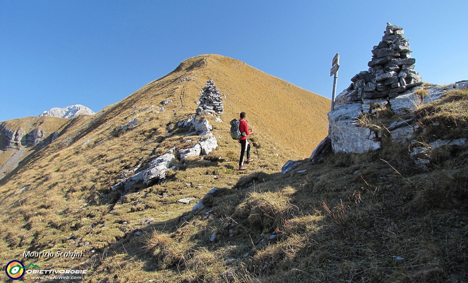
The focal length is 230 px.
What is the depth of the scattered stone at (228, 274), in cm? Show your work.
Opposite edges: (220, 275), (238, 267)
Physical size: about 39.7 cm
Size in pixels = sqrt((238 - 220)^2 + (275 - 267)^2) = 20 px
Distance from the camera = focal length * physical size / size in pixels = 230 * 39.7 / 20 = 456.6 cm
